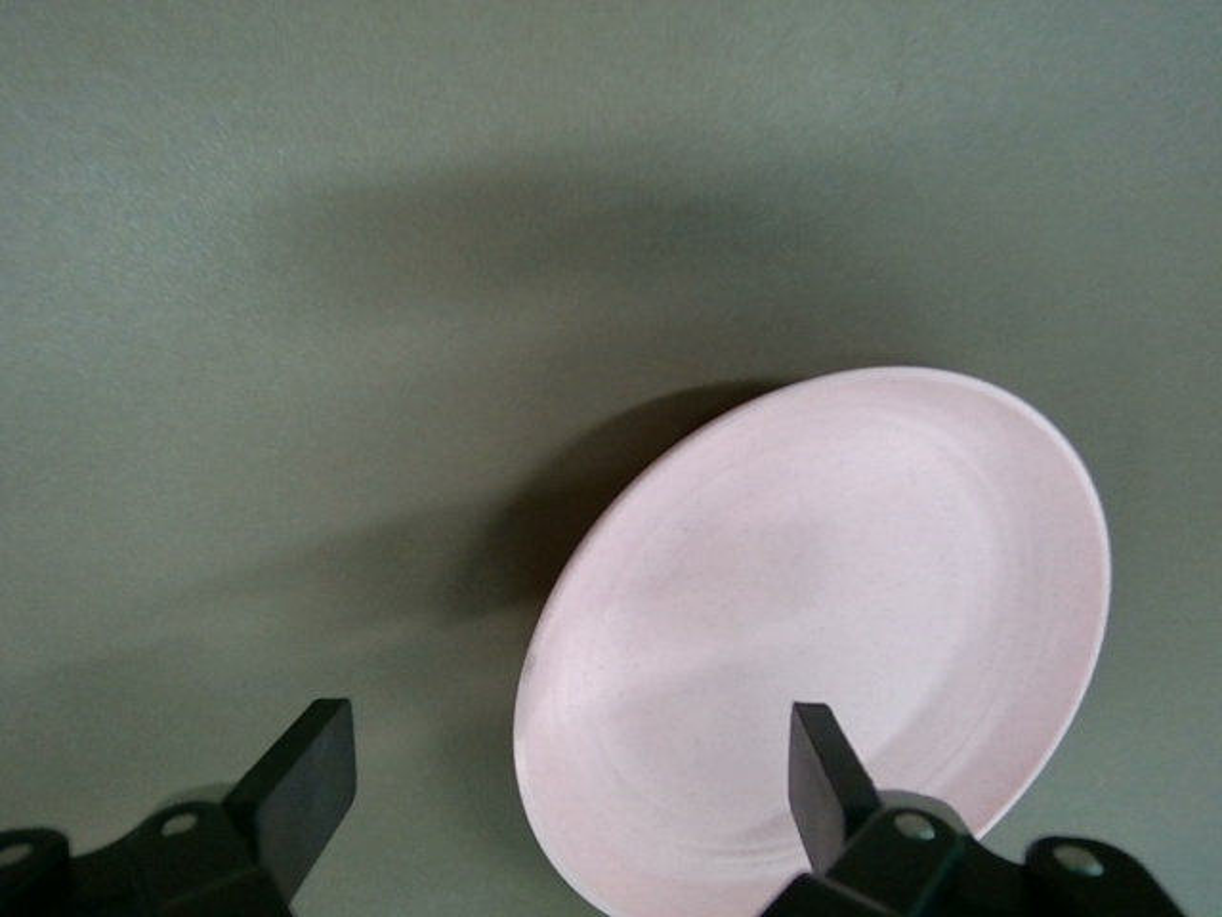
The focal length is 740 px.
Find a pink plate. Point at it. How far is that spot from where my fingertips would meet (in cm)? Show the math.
Where the fingertips would meet: pixel (570, 746), depth ≈ 16.4 cm
Pink plate: pixel (875, 543), depth ≈ 24.3 cm
Forward = object depth - fingertip depth = 24.3 - 16.4 = 7.9 cm
Right of the fingertips ≈ 9.5 cm
Down from the fingertips ≈ -3.7 cm
Distance = sqrt(forward^2 + right^2 + down^2) = sqrt(7.9^2 + 9.5^2 + (-3.7)^2) = 12.9 cm
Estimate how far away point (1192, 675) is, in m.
0.312
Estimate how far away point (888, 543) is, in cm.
24.4
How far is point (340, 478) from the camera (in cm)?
19.7
